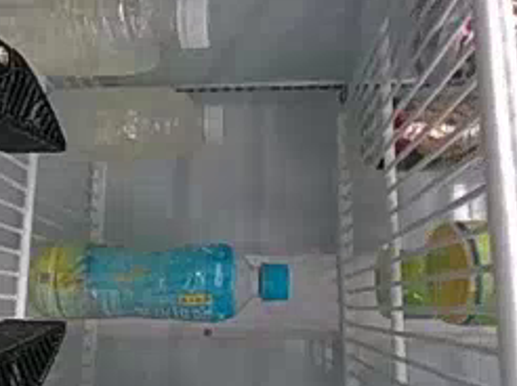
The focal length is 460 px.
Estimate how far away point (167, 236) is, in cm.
53.1
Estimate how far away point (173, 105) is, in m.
0.381
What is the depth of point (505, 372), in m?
0.166
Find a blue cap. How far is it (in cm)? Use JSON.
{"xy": [274, 271], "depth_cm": 35.6}
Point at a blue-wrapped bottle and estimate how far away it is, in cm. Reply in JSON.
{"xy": [192, 282], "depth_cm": 34.2}
